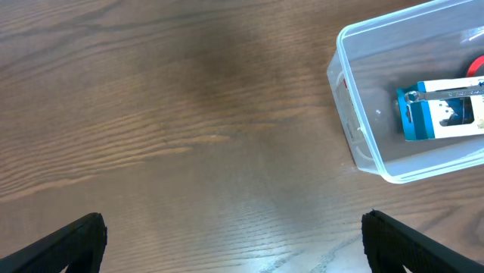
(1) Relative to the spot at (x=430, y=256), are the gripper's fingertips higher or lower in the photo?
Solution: higher
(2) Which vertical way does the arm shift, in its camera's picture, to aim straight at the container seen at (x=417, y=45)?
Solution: up
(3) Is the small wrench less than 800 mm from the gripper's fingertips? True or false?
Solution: true
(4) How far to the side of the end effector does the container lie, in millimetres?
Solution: 267 to the right
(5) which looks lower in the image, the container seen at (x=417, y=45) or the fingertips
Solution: the fingertips
